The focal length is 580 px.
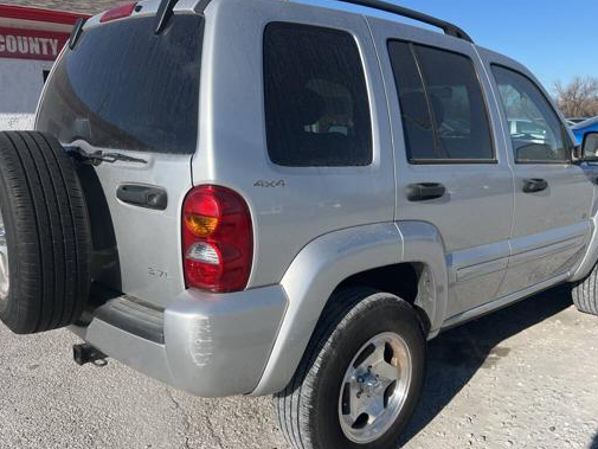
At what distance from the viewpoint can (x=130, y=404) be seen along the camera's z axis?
3.25m

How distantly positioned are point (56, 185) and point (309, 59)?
1.15 m

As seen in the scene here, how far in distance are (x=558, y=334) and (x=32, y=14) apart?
24.7 feet

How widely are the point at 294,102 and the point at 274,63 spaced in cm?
17

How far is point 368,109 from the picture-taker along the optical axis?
258cm

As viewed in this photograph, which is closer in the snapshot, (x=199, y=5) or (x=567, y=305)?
(x=199, y=5)

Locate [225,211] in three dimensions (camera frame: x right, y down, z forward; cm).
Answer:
(-26, -5, 202)

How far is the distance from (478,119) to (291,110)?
1421 millimetres

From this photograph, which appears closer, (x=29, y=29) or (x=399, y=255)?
(x=399, y=255)

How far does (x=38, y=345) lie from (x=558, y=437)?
10.9 feet

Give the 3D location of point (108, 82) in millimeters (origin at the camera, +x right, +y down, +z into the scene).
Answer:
(-831, -619, 2533)

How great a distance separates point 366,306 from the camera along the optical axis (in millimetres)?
2493

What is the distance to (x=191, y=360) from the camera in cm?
206

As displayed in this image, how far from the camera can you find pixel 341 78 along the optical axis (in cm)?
252

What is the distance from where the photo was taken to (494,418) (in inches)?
124

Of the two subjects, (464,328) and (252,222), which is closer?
(252,222)

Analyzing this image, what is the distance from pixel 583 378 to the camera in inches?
142

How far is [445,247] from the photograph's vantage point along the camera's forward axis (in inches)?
115

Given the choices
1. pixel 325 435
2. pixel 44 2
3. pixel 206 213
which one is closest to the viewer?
pixel 206 213

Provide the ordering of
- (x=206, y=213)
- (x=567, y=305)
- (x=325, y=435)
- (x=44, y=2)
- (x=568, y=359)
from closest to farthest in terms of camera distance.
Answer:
(x=206, y=213), (x=325, y=435), (x=568, y=359), (x=567, y=305), (x=44, y=2)

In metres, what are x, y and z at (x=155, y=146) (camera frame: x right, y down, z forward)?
(-0.55, -0.30, 2.23)

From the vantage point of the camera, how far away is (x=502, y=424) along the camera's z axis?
3085 mm

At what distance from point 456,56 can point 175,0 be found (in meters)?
1.63
